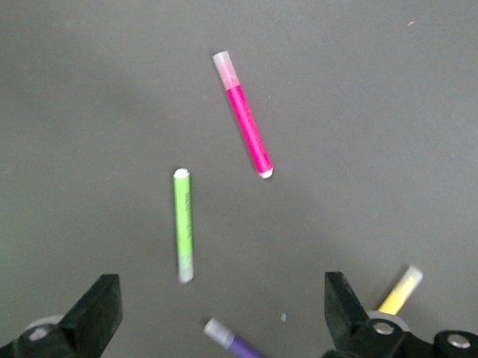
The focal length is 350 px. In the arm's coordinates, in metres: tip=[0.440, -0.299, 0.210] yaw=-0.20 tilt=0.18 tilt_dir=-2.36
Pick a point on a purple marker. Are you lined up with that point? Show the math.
Purple marker: at (243, 353)
Spot straight below the gripper: (255, 176)
Offset right in the picture ≈ -0.017 m
Offset up in the picture ≈ -0.220 m
Picture right, in the arm's axes = (cos(yaw), sin(yaw)) = (cos(-0.20), sin(-0.20)) = (0.980, -0.199)
Picture up, in the arm's axes = (-sin(yaw), cos(yaw)) = (0.199, 0.980)
Move = offset right × picture right + offset up × picture up = -0.017 × (0.980, -0.199) + (-0.220) × (0.199, 0.980) = (-0.060, -0.212) m
Target = tip + move = (0.440, -0.299) + (-0.060, -0.212) = (0.380, -0.511) m
Length of the move = √((-0.060)² + (-0.212)²) = 0.220 m
Lined up (within 0.02 m)? 0.220 ≥ 0.02, so no
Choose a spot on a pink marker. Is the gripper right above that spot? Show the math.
Pink marker: at (248, 128)
Spot straight below the gripper: (255, 176)
Offset right in the picture ≈ -0.006 m
Offset up in the picture ≈ 0.052 m
Picture right, in the arm's axes = (cos(yaw), sin(yaw)) = (cos(-0.20), sin(-0.20)) = (0.980, -0.199)
Picture up, in the arm's axes = (-sin(yaw), cos(yaw)) = (0.199, 0.980)
Move = offset right × picture right + offset up × picture up = -0.006 × (0.980, -0.199) + 0.052 × (0.199, 0.980) = (0.004, 0.052) m
Target = tip + move = (0.440, -0.299) + (0.004, 0.052) = (0.444, -0.247) m
Length of the move = √(0.004² + 0.052²) = 0.052 m
Lined up (within 0.02 m)? 0.052 ≥ 0.02, so no
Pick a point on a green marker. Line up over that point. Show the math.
Green marker: at (184, 226)
Spot straight below the gripper: (255, 176)
Offset right in the picture ≈ -0.077 m
Offset up in the picture ≈ -0.054 m
Picture right, in the arm's axes = (cos(yaw), sin(yaw)) = (cos(-0.20), sin(-0.20)) = (0.980, -0.199)
Picture up, in the arm's axes = (-sin(yaw), cos(yaw)) = (0.199, 0.980)
Move = offset right × picture right + offset up × picture up = -0.077 × (0.980, -0.199) + (-0.054) × (0.199, 0.980) = (-0.086, -0.038) m
Target = tip + move = (0.440, -0.299) + (-0.086, -0.038) = (0.354, -0.337) m
Length of the move = √((-0.086)² + (-0.038)²) = 0.094 m
Lined up to begin with (within 0.02 m)? 0.094 ≥ 0.02, so no
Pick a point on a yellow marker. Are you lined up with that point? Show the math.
Yellow marker: at (401, 290)
Spot straight below the gripper: (255, 176)
Offset right in the picture ≈ 0.158 m
Offset up in the picture ≈ -0.126 m
Picture right, in the arm's axes = (cos(yaw), sin(yaw)) = (cos(-0.20), sin(-0.20)) = (0.980, -0.199)
Picture up, in the arm's axes = (-sin(yaw), cos(yaw)) = (0.199, 0.980)
Move = offset right × picture right + offset up × picture up = 0.158 × (0.980, -0.199) + (-0.126) × (0.199, 0.980) = (0.130, -0.155) m
Target = tip + move = (0.440, -0.299) + (0.130, -0.155) = (0.570, -0.454) m
Length of the move = √(0.130² + (-0.155)²) = 0.202 m
Lined up (within 0.02 m)? 0.202 ≥ 0.02, so no
